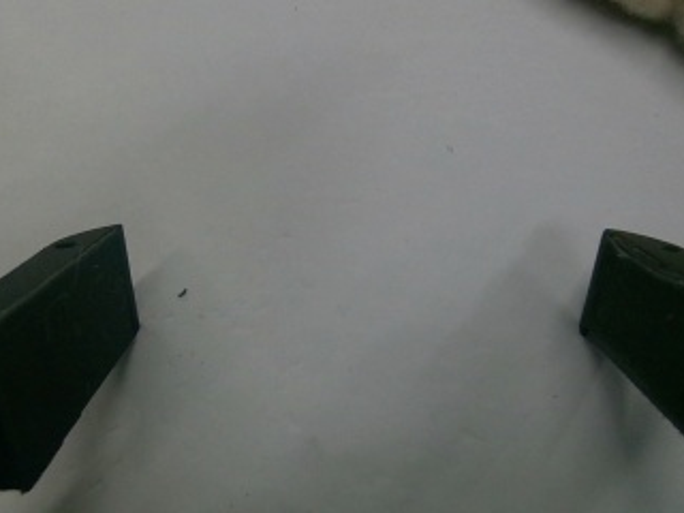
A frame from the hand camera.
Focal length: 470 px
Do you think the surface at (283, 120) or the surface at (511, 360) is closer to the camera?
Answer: The surface at (511, 360).
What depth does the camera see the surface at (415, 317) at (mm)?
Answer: 98 mm.
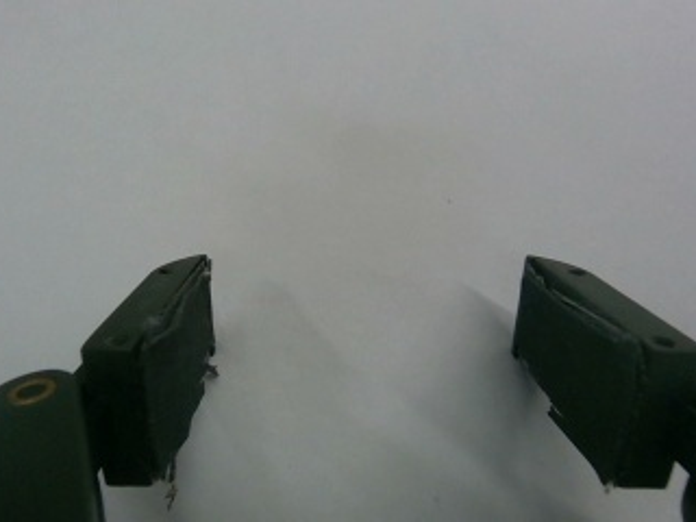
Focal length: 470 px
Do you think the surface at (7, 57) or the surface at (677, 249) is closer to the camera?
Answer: The surface at (677, 249).
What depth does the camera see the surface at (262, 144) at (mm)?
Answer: 139 mm.
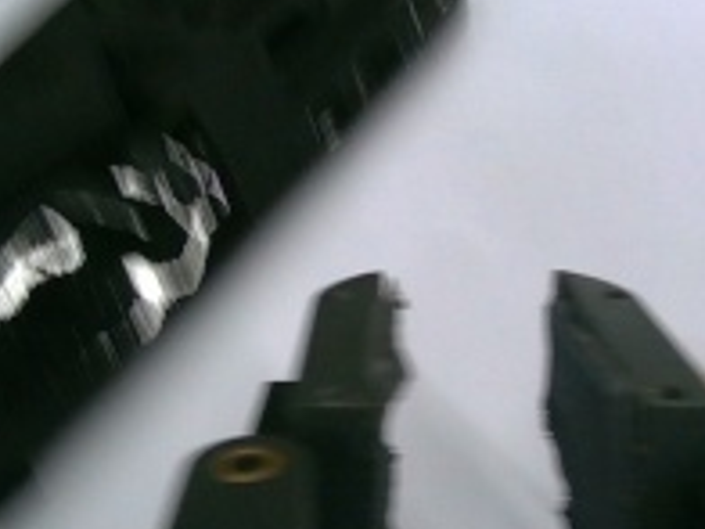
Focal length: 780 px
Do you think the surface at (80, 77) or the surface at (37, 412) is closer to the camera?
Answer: The surface at (37, 412).
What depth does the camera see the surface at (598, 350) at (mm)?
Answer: 80 mm.
